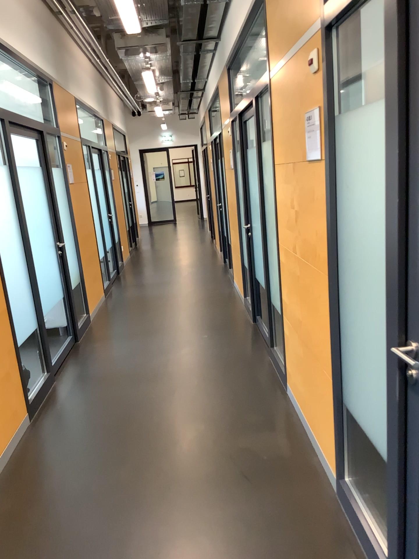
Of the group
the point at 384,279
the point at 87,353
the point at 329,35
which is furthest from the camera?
the point at 87,353

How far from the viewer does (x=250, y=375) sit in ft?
11.8

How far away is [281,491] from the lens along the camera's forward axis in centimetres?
228

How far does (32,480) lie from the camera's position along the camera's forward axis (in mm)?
2537

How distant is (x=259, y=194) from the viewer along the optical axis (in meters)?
4.16

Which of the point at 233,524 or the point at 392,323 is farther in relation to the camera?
the point at 233,524

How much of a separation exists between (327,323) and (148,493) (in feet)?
4.10

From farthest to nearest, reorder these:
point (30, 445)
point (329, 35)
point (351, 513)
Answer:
point (30, 445) > point (351, 513) > point (329, 35)

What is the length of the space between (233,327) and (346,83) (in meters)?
2.88

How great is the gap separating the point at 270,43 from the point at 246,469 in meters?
2.22

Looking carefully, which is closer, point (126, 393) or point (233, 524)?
point (233, 524)

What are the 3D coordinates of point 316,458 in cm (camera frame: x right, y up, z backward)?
(58, -99, -247)

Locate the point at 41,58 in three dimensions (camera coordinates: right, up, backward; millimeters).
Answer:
(-1531, 1964, -4242)

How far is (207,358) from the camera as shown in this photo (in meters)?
3.99

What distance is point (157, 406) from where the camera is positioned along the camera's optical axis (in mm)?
3236

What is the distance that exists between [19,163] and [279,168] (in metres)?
1.93

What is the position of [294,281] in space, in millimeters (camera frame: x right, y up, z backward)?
(496, -48, -2670)

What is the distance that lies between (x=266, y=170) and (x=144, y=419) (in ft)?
7.49

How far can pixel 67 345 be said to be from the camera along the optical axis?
171 inches

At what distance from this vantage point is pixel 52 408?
331 centimetres

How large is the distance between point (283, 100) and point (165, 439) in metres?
2.07

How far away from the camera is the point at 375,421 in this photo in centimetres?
167

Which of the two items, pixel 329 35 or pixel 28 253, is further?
pixel 28 253
